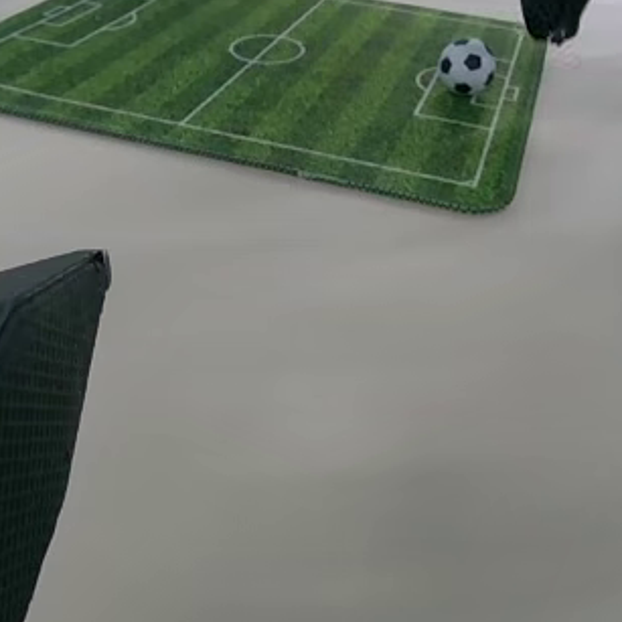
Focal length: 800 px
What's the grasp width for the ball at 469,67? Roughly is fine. 0.02 m
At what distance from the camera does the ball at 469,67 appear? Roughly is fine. 0.30 m
